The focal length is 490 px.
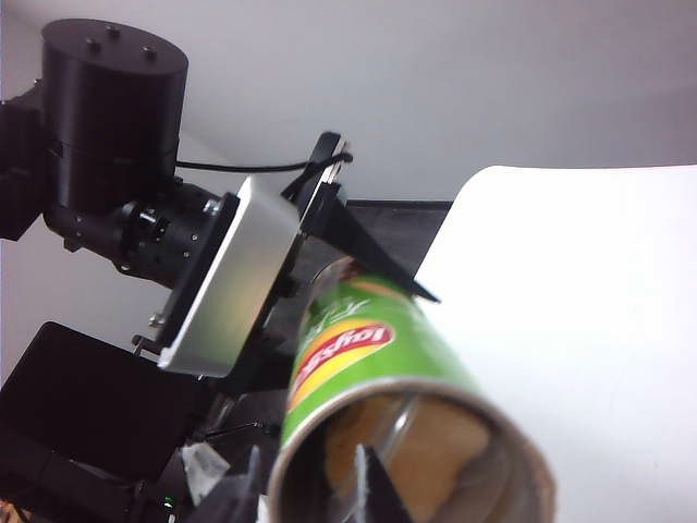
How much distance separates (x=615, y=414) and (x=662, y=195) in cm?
21.8

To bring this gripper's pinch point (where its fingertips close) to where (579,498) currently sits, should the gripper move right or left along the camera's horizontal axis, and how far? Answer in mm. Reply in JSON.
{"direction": "right", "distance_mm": 185}

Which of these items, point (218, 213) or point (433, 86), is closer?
point (218, 213)

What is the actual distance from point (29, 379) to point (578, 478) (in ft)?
6.049

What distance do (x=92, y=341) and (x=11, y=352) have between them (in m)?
0.934

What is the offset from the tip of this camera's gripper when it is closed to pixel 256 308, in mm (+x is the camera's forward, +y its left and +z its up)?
(99, 30, 18)

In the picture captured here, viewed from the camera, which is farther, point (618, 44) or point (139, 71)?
point (618, 44)

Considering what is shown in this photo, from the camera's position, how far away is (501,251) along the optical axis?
24.14 inches

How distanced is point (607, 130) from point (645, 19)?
33.8cm

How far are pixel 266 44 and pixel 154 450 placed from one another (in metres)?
1.504

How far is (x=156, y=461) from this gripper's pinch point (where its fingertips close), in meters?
2.068

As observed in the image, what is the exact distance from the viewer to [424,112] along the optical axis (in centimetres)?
140.0

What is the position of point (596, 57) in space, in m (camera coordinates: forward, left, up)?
(0.894, -0.434, 0.364)

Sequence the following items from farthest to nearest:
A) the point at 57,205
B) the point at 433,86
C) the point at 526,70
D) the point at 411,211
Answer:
the point at 411,211
the point at 433,86
the point at 526,70
the point at 57,205

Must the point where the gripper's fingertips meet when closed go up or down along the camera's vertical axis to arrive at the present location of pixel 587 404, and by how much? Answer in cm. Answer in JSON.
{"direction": "down", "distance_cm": 8.7}

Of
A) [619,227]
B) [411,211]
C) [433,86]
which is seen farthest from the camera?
[411,211]

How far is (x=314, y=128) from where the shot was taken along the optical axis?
1.905 meters

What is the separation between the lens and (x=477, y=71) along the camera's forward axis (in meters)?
1.115

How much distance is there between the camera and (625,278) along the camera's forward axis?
1.517ft

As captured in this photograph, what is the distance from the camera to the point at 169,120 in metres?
0.237

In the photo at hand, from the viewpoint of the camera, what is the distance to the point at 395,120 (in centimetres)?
152.1

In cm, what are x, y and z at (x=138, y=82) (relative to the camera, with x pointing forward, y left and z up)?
(21.3, 9.2, 7.6)

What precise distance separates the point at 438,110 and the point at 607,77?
49.1cm

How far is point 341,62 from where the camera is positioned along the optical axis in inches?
54.16

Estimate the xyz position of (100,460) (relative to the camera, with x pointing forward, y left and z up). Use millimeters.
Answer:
(1794, 916, -723)

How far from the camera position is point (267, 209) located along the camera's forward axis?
18.5 centimetres

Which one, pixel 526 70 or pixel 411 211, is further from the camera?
pixel 411 211
